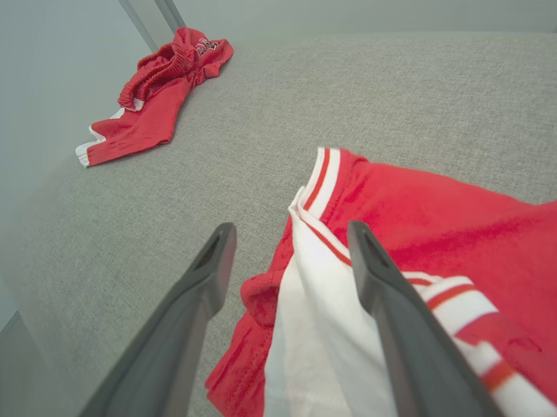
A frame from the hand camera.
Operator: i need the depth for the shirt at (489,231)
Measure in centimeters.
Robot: I'd estimate 13.3 cm.
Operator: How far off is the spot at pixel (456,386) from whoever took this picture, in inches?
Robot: I'd estimate 2.1 in.
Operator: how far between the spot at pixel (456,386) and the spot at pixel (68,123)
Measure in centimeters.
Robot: Close to 87.1 cm.
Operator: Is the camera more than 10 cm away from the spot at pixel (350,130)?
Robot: yes
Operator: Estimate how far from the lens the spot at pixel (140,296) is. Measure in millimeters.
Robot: I'd say 214 mm.
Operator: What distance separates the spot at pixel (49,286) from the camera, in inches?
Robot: Depth: 10.5 in.
